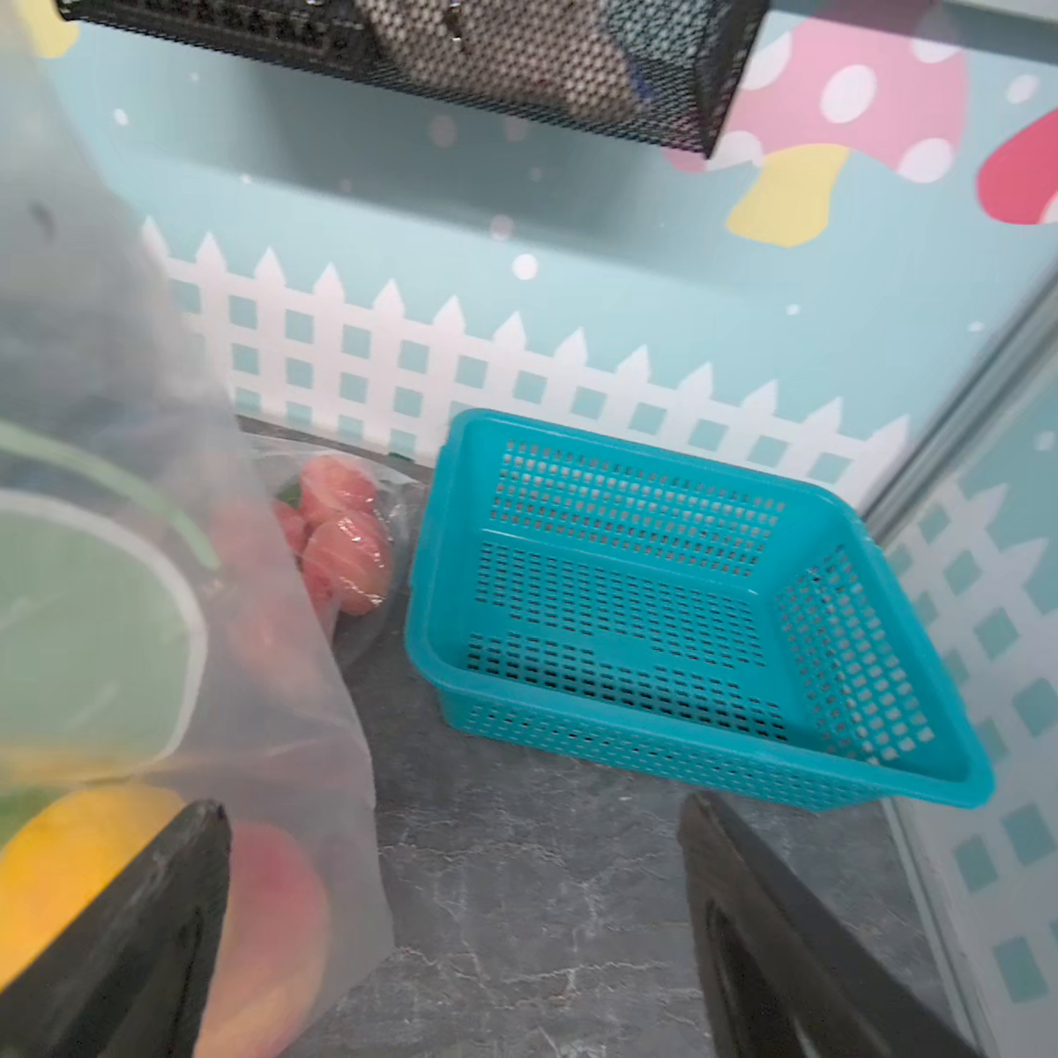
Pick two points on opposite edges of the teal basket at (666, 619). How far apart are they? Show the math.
Actual size ~ 36.4 cm
Edge pixels: (416, 556), (950, 679)
Size in the image = sqrt((950 - 416)**2 + (679 - 556)**2) = 548 px
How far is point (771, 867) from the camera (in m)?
0.079
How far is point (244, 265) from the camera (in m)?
0.582
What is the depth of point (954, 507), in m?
0.532
